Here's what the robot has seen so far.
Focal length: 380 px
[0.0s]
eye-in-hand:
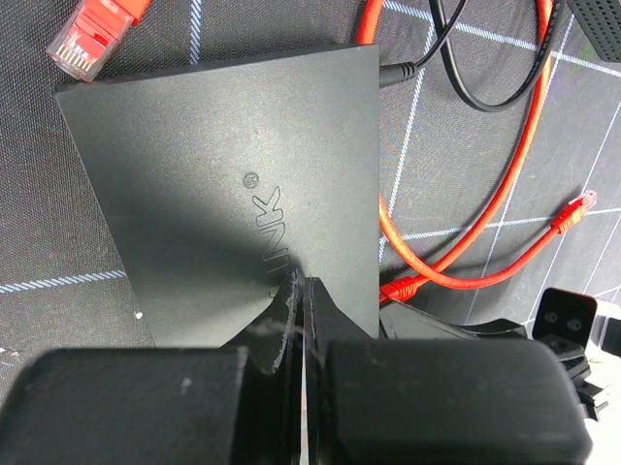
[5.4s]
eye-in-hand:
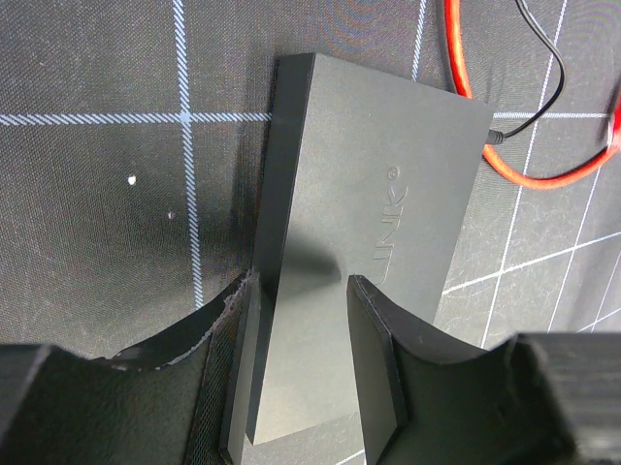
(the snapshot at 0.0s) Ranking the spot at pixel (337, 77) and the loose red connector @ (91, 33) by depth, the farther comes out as the spot at pixel (337, 77).
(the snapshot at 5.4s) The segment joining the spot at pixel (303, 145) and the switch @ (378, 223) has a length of 0.048m.
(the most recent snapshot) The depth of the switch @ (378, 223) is 0.157m.
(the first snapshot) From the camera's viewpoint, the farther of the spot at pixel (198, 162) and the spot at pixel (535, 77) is the spot at pixel (535, 77).
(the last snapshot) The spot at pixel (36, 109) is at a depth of 0.108m.
